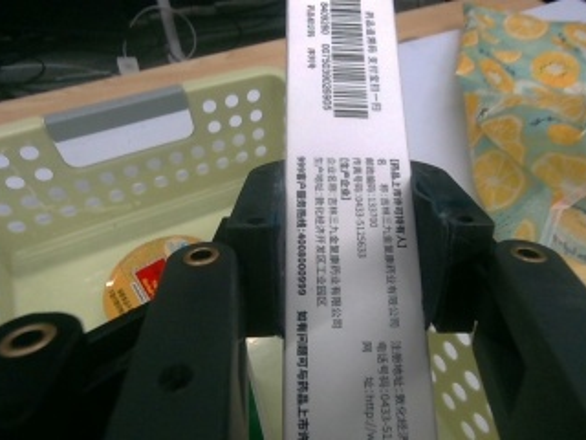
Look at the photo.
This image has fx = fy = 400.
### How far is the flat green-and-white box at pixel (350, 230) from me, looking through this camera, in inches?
Close to 3.1 in.

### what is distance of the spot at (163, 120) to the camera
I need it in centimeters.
Maybe 36.3 cm.

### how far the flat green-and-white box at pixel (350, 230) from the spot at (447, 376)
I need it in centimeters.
Looks like 14.2 cm.

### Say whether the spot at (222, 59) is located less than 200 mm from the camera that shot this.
No

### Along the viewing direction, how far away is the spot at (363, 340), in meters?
0.073 m or so.

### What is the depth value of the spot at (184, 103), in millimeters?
Somewhere near 257 mm.

